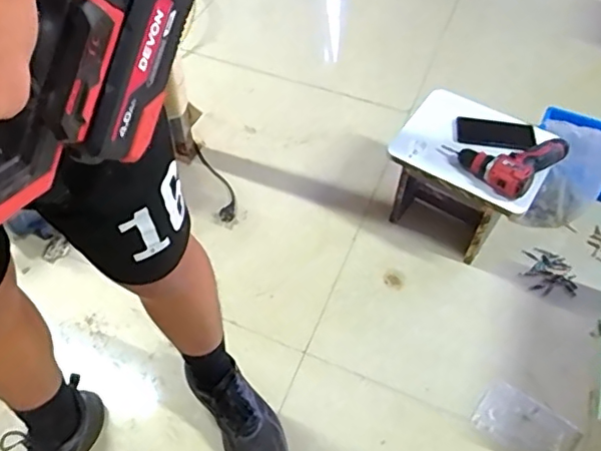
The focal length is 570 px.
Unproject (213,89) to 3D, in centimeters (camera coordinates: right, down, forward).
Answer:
(-25.5, -39.9, 164.7)

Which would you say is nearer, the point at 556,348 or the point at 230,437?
the point at 230,437

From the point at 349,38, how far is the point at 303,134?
71.6cm

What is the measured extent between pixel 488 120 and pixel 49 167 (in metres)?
1.118

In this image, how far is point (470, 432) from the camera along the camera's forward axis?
1.118 m

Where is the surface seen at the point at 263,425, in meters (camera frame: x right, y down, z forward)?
(-0.068, 0.365, 1.056)

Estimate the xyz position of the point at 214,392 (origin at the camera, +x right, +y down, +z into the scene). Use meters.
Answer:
(-0.153, 0.297, 1.024)

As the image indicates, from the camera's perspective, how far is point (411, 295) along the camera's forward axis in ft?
4.234

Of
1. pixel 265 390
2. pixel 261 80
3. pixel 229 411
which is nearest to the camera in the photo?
pixel 229 411

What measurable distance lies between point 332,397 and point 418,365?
19.2 cm

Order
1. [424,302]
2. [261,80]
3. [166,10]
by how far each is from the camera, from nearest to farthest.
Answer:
[166,10]
[424,302]
[261,80]

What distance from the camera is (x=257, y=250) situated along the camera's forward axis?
4.436 feet

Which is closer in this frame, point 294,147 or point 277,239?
point 277,239

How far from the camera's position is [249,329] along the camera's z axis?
1.231 meters

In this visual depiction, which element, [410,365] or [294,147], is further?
[294,147]

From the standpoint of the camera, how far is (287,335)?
4.033 feet

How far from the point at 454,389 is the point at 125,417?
25.69 inches

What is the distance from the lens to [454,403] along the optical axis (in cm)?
114.9

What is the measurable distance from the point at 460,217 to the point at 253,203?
19.96 inches

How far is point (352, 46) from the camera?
2114 millimetres

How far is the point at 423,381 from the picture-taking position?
46.30 inches

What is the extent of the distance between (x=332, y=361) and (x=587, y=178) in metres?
0.730

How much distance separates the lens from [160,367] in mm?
1181
